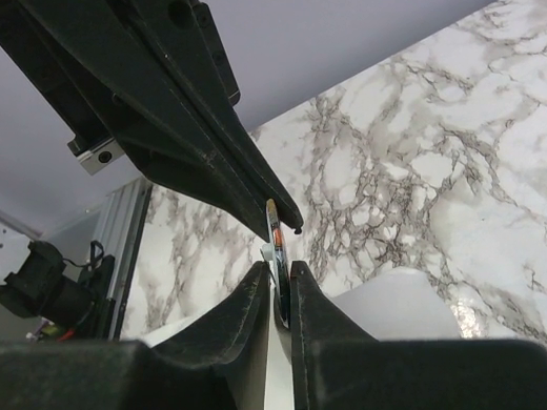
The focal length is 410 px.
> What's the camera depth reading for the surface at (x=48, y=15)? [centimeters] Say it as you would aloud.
twelve centimetres
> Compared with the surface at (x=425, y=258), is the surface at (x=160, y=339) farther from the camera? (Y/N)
Y
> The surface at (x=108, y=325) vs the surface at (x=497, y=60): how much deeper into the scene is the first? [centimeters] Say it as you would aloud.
eight centimetres
